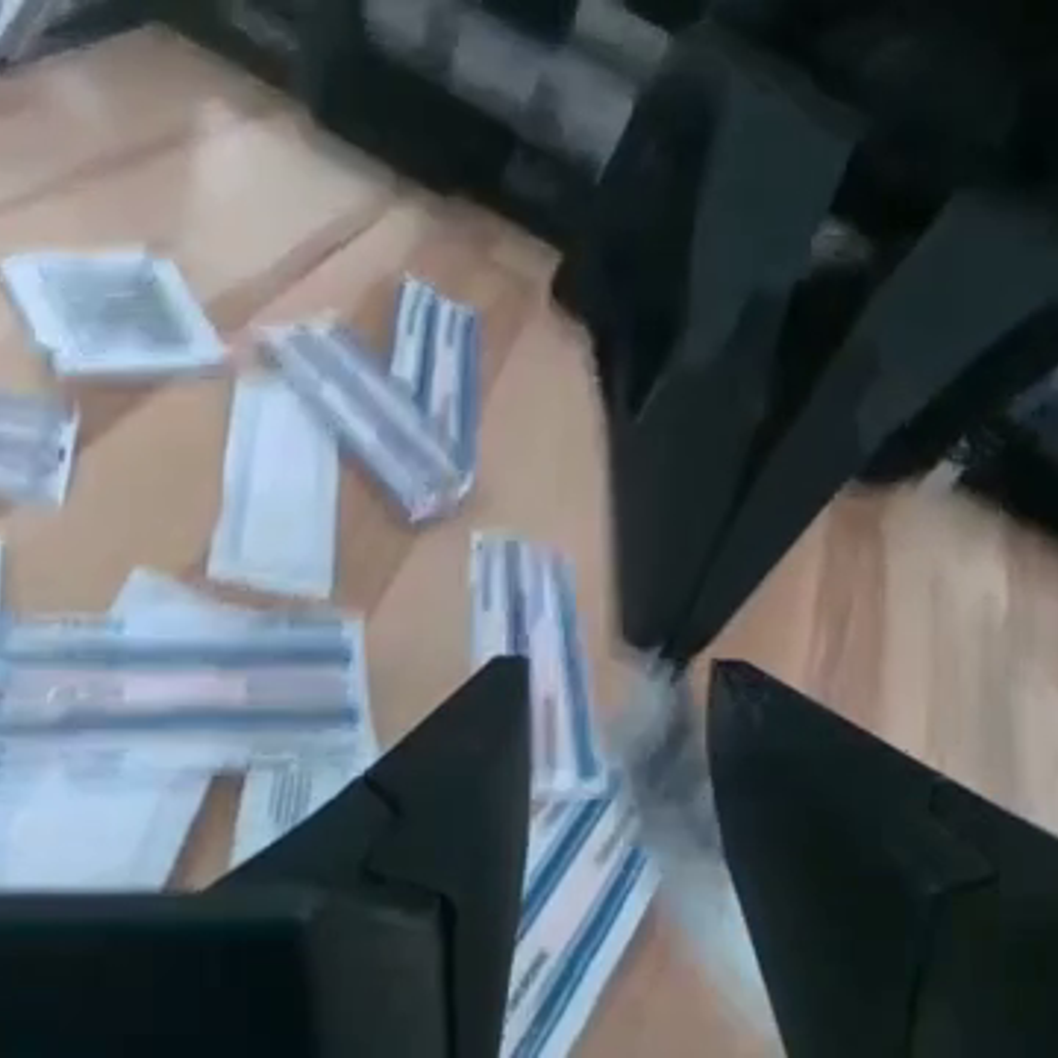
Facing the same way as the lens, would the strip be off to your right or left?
left
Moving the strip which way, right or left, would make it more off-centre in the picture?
left
